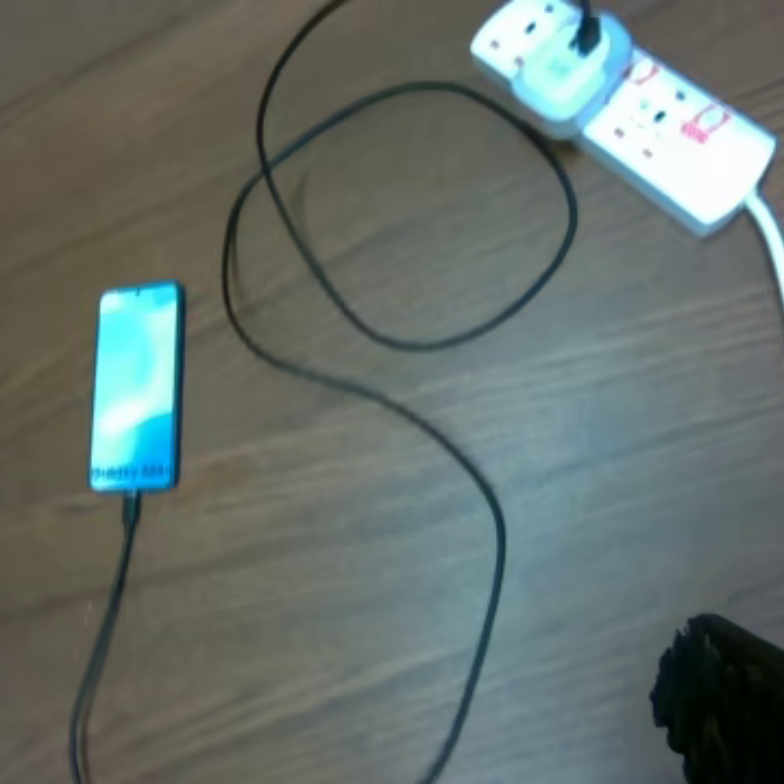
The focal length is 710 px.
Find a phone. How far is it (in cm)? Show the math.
Location: (138, 373)
Edges: (133, 490), (140, 285)
Size in the image = sqrt((140 - 133)**2 + (490 - 285)**2) = 205 px
Physical size ~ 15.8 cm
Depth = focal length * physical size / size in the image = 710 * 15.8 / 205 = 54.7 cm
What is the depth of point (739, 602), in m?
0.39
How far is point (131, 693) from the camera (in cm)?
49.5
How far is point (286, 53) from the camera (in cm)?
55.9
